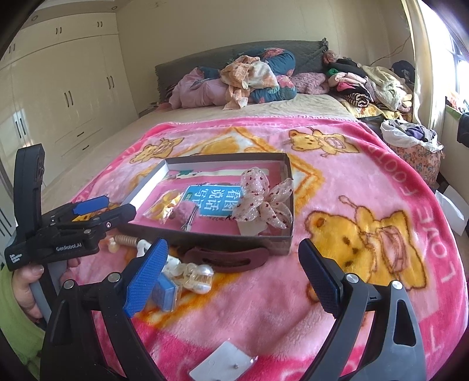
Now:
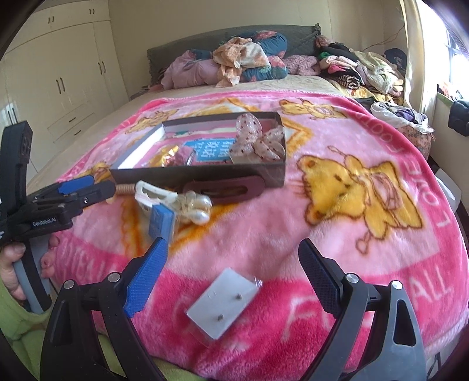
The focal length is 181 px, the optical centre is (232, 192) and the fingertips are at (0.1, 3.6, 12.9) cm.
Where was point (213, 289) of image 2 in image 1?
[213, 357]
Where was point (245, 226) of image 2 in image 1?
[246, 300]
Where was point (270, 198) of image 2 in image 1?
[274, 269]
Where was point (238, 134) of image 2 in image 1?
[243, 192]
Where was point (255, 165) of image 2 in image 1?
[260, 238]
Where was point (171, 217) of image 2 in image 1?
[173, 291]
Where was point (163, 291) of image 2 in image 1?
[168, 353]
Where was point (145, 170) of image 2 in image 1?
[146, 226]
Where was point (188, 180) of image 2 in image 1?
[189, 244]
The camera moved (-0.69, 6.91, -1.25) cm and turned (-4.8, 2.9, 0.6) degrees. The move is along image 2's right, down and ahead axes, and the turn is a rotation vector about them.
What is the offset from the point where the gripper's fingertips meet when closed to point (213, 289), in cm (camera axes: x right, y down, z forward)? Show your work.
Match in image 1: (213, 357)
Lens distortion: too large to triangulate
Depth ≈ 15.0 cm
Right of the camera ≈ -1.8 cm
Down from the camera ≈ 9.0 cm
From the fingertips = (right, down, depth) − fingertips = (-1.8, 9.0, 15.0) − (0.1, 3.6, 12.9) = (-1.9, 5.4, 2.1) cm
Between the fingers? no
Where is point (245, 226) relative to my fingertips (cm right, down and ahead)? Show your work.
Match in image 1: (246, 300)
Lens distortion: too large to triangulate
Depth ≈ 20.3 cm
Right of the camera ≈ 1.4 cm
Down from the camera ≈ 4.0 cm
From the fingertips = (right, down, depth) − fingertips = (1.4, 4.0, 20.3) − (0.1, 3.6, 12.9) = (1.3, 0.4, 7.4) cm
Between the fingers? no
